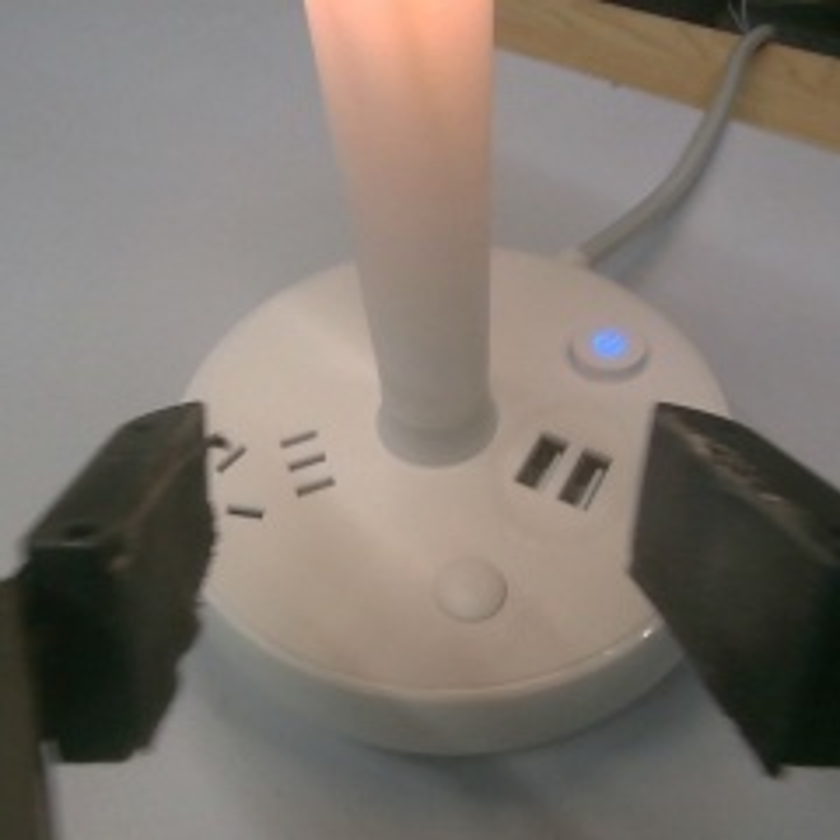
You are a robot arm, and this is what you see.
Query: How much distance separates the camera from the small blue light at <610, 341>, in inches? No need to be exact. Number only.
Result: 6
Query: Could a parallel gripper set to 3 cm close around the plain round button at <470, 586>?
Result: Yes.
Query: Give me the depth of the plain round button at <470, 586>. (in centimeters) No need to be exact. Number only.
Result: 13
